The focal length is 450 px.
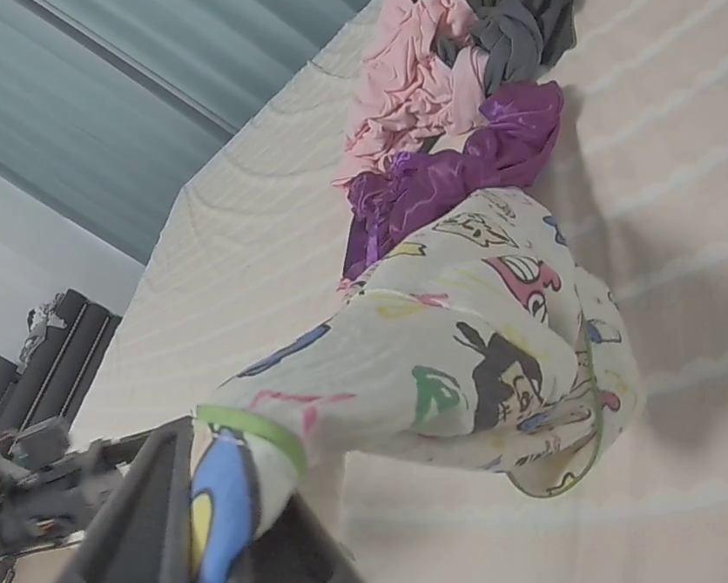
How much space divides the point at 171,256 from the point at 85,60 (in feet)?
3.56

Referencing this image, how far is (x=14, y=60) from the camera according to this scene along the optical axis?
154.0 centimetres

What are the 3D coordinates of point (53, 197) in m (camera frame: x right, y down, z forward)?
(-2.003, -0.563, 2.423)

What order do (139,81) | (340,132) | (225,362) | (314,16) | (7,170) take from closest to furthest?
1. (225,362)
2. (340,132)
3. (314,16)
4. (139,81)
5. (7,170)

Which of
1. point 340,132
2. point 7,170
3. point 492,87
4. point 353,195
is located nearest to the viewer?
point 492,87

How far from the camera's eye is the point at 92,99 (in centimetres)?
175.4

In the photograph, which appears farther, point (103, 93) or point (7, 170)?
point (7, 170)

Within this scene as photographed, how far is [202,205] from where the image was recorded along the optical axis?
1450 mm

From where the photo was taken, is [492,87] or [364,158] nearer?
[492,87]

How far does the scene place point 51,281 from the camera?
2.53 m

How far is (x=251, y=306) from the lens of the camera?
2.675 ft

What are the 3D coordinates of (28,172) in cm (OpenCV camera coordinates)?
(-209.5, -69.6, 224.0)

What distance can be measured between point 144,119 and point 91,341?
5.229 ft

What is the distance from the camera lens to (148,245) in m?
2.74

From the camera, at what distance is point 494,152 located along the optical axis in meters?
0.45

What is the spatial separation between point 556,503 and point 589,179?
0.898 ft

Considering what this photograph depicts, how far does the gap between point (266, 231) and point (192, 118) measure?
1.26 metres

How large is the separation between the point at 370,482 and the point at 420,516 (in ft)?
0.23

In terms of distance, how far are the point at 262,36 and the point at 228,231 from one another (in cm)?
90.1

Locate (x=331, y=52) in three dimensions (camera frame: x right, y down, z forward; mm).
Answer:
(-61, -678, 1205)

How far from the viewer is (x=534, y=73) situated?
0.53 m

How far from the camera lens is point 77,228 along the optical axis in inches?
105.03

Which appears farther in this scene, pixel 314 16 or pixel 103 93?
pixel 103 93
